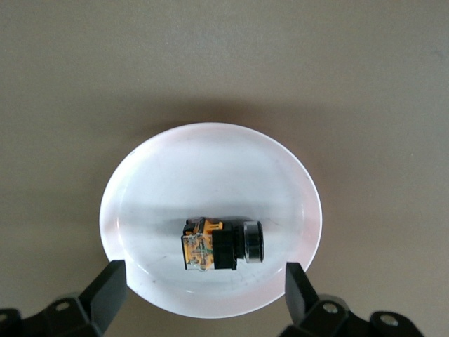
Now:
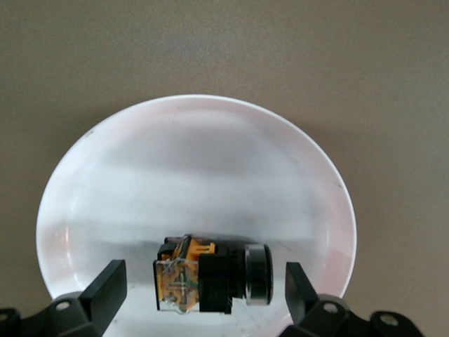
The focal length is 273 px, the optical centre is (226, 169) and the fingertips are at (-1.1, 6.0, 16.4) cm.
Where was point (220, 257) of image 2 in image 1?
[226, 231]
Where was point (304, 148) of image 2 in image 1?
[282, 153]
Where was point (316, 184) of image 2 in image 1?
[293, 177]
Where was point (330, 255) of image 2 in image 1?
[305, 227]
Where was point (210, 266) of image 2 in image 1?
[219, 238]
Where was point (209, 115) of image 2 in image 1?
[213, 134]
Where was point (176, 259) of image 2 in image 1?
[196, 234]
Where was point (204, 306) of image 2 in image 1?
[217, 265]
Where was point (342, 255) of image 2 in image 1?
[312, 226]
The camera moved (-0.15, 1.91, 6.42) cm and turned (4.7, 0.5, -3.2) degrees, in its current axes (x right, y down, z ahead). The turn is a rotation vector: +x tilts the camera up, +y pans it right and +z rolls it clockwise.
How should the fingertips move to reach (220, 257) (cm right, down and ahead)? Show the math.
Same point in image 1: (226, 231)
Lens distortion: small
Without the rotation = (226, 231) rotated by (-4.7, -0.5, 3.2) degrees = (219, 255)
Disparity in y = 255 - 257 = -2 px, too small to triangulate
Estimated depth: about 15.4 cm
Right of the camera = (x - centre x) * depth / focal length = (220 - 226) * 15.4 / 273 = -0.3 cm
Down from the camera = (y - centre y) * depth / focal length = (257 - 169) * 15.4 / 273 = 5.0 cm
Offset = (right, down, depth) - fingertips = (-0.3, 5.0, 15.4) - (-1.1, 6.0, 16.4) = (0.8, -1.0, -1.0) cm
Between the fingers? maybe
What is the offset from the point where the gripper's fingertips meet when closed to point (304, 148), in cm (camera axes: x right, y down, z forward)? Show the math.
Same point in image 1: (282, 153)
Lens distortion: small
Without the rotation = (282, 153) rotated by (-4.7, -0.5, 3.2) degrees = (280, 178)
Disparity in y = 178 - 148 = 30 px
Pixels from centre = 178 - 169 = 9 px
Depth = (focal length * move down - pixels from centre * move ahead) / disparity = (273 * 1.91 - 9 * 6.42) / 30 = (521.43 - 57.78) / 30 = 463.65 / 30 = 15.5 cm
Right of the camera = (x - centre x) * depth / focal length = (304 - 226) * 15.5 / 273 = 4.4 cm
Down from the camera = (y - centre y) * depth / focal length = (148 - 169) * 15.5 / 273 = -1.2 cm
Offset = (right, down, depth) - fingertips = (4.4, -1.2, 15.5) - (-1.1, 6.0, 16.4) = (5.5, -7.2, -0.9) cm
Between the fingers? no
